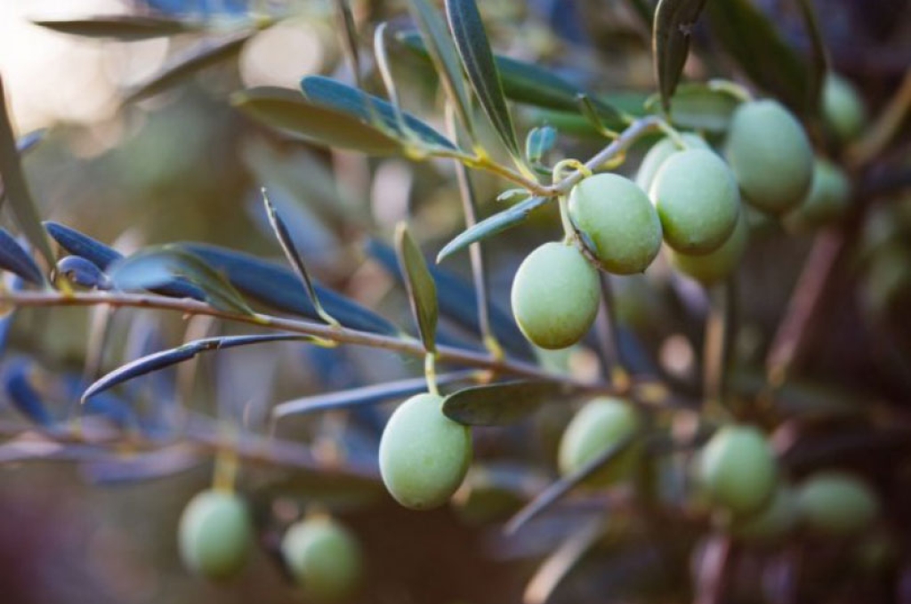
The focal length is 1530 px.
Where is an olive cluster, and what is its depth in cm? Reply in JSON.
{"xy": [678, 215], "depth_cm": 27.5}
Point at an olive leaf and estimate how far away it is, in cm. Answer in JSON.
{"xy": [418, 286], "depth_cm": 29.5}
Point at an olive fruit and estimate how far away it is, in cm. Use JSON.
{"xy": [423, 453], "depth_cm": 27.9}
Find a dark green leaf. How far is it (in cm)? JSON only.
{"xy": [182, 355], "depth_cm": 27.9}
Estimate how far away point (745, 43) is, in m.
0.347
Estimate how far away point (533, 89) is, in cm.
32.5
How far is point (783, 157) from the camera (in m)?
0.311
